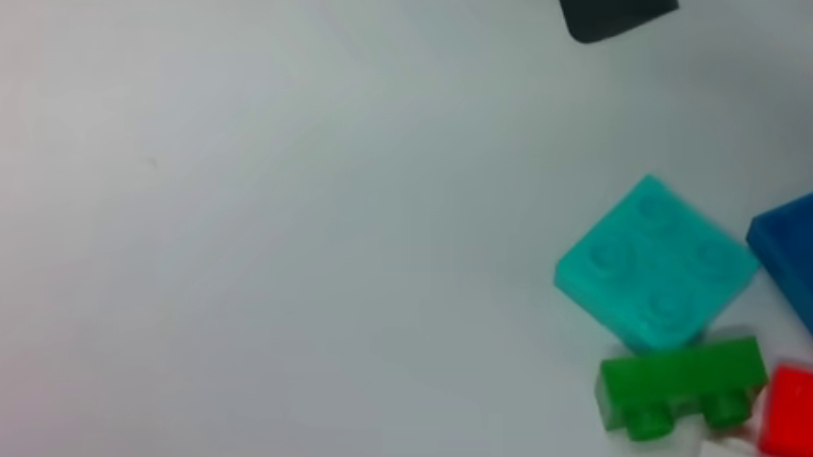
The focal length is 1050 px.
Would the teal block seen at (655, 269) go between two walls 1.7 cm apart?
no
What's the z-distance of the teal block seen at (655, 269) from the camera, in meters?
0.222
